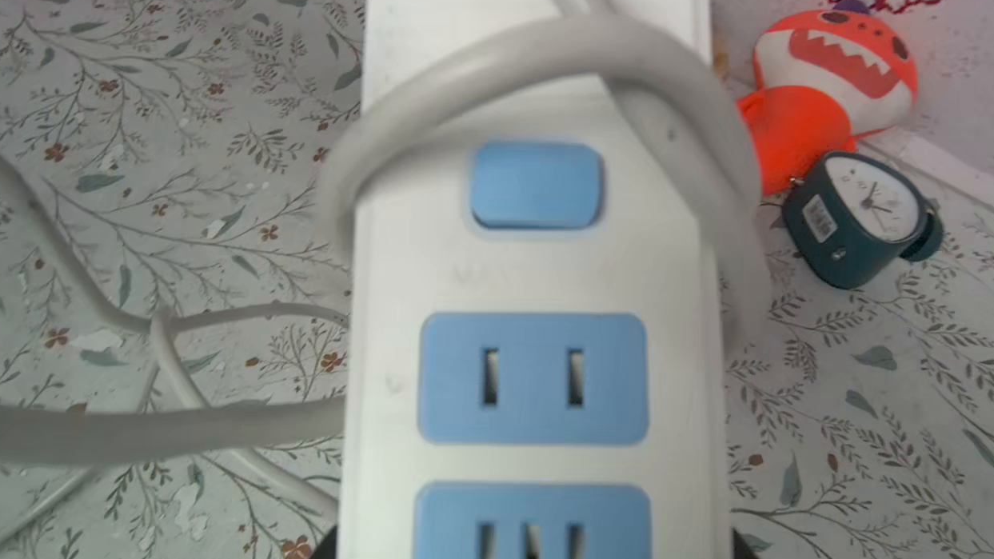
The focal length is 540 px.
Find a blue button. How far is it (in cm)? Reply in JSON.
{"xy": [536, 187], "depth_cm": 7.8}
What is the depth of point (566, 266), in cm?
7.7
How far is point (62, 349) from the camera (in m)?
0.349
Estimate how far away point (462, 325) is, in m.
0.077
